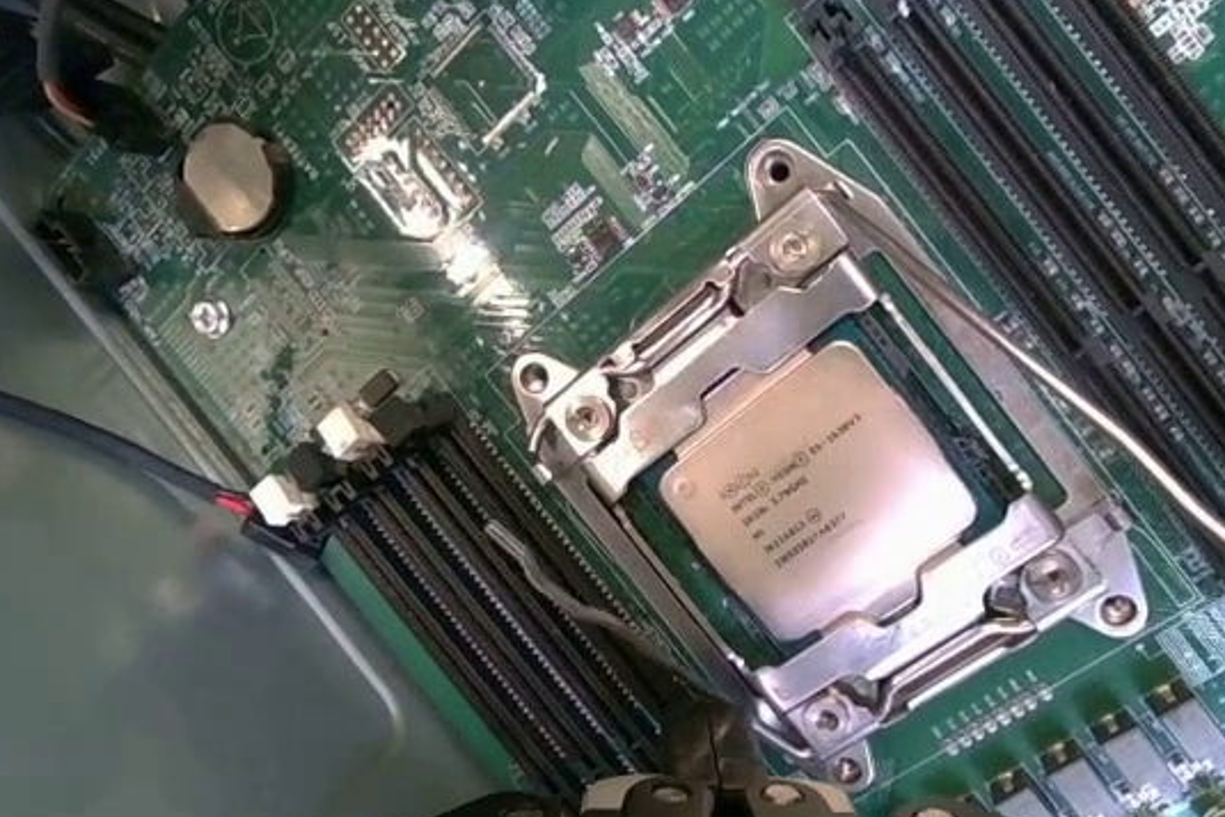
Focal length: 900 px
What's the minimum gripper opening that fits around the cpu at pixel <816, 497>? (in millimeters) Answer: 43
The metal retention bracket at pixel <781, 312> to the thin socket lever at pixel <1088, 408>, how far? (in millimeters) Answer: 51
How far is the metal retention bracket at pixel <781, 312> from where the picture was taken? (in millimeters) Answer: 149
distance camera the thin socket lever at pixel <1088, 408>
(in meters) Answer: 0.144
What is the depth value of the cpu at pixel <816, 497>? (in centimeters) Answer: 15.4
